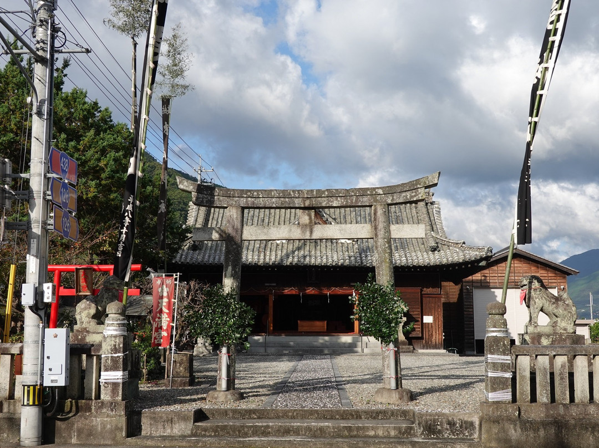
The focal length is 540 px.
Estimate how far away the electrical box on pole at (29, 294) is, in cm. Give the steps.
Endpoints: (28, 282), (28, 306)
Real size ≈ 32.5 cm
Size in pixels = 306 − 282 = 24 px
Distance from the camera = focal length × real size / size in pixels = 540 × 32.5 / 24 = 731.2 cm
